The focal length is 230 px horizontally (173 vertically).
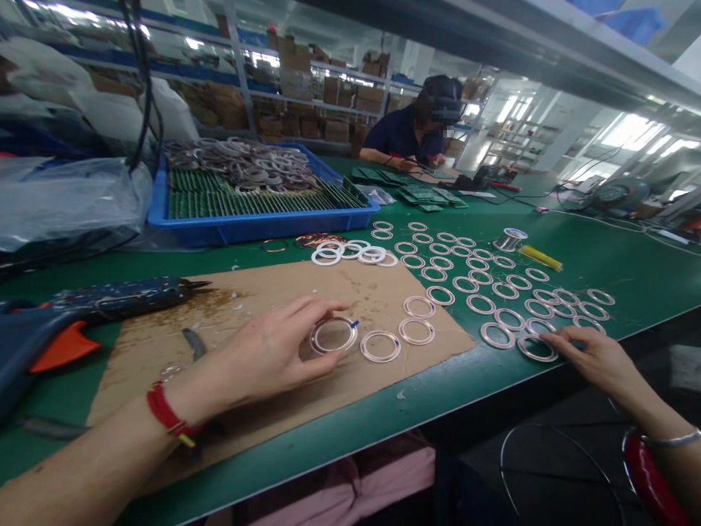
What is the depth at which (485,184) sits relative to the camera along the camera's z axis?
95.5cm

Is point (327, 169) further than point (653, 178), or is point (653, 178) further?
point (653, 178)

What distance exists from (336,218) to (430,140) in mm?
1088

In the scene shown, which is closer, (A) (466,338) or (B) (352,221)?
(A) (466,338)

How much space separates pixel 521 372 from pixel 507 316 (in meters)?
0.109

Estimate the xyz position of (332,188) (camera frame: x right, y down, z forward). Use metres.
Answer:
(-0.037, -0.231, 0.545)

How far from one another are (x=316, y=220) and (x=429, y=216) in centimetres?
34.8

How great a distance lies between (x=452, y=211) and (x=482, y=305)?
1.568ft

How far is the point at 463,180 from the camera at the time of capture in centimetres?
89.1

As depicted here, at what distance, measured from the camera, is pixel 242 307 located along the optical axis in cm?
33.1

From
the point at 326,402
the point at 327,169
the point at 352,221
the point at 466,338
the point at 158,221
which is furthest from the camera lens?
the point at 327,169

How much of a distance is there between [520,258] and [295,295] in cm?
50.3

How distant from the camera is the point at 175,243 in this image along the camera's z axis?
0.432 metres

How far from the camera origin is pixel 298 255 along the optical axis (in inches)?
17.46

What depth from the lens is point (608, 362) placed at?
0.221 m

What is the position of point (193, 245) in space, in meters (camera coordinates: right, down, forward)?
(-0.255, -0.040, 0.432)

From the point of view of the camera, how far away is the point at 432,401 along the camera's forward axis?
23.8cm

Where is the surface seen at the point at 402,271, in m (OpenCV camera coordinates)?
(0.100, 0.020, 0.415)

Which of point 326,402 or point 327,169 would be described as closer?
point 326,402

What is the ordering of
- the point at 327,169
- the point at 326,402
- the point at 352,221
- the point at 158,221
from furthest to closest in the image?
the point at 327,169
the point at 352,221
the point at 158,221
the point at 326,402

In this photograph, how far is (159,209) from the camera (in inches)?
15.86

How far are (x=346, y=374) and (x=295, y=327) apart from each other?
115 millimetres

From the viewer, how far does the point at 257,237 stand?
1.499ft
